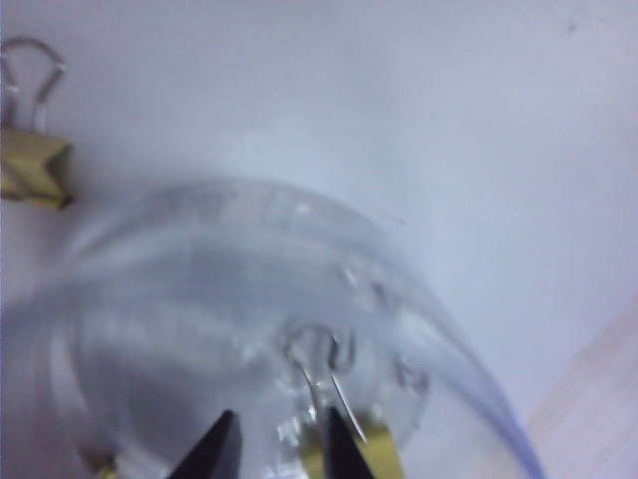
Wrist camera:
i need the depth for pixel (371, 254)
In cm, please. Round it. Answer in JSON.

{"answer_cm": 12}

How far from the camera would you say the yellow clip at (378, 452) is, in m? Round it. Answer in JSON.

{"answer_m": 0.12}

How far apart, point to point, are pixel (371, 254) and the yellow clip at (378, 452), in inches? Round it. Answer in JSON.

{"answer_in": 2}

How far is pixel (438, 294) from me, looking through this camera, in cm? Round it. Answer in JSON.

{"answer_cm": 12}

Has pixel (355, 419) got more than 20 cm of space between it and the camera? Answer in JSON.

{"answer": false}

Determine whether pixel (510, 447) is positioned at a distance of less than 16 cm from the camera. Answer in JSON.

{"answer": false}

